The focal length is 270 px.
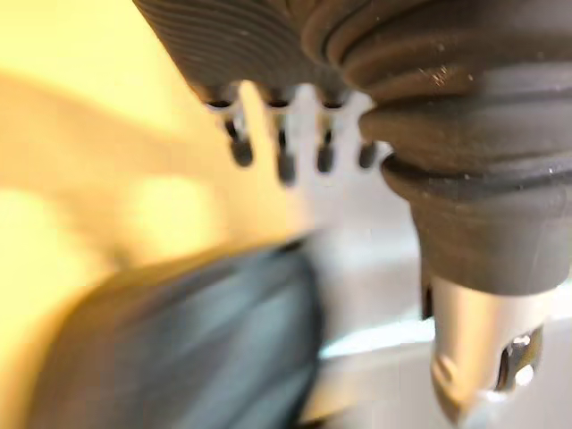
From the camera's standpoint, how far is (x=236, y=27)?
0.07 meters

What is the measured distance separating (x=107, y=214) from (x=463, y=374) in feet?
0.50

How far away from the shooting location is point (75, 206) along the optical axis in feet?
0.37

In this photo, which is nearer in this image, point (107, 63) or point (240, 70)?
point (240, 70)

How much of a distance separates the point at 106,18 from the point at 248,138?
0.10 m

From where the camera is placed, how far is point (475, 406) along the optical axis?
8.3 cm

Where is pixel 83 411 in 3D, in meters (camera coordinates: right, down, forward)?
(-0.080, 0.071, 0.101)

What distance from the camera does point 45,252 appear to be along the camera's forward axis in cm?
10.1

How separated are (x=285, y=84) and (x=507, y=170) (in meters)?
0.07

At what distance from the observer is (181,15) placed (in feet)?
0.22

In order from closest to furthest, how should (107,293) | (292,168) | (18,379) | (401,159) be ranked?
(401,159) → (18,379) → (107,293) → (292,168)

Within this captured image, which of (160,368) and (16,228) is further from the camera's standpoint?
(160,368)

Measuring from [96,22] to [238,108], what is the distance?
0.296 feet

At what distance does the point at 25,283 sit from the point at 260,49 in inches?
4.42

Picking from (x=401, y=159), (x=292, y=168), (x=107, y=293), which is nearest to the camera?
(x=401, y=159)

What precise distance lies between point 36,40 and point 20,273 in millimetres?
95

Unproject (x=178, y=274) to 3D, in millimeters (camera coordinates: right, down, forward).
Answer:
(-69, 30, 161)

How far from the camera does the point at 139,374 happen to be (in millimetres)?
125

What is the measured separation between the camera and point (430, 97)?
1.92 inches

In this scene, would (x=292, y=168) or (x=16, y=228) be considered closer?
(x=16, y=228)

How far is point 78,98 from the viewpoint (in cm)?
12.2

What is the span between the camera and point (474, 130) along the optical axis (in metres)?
0.04

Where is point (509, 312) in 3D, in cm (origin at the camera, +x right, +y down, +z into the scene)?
(5.0, 2.0, 6.2)
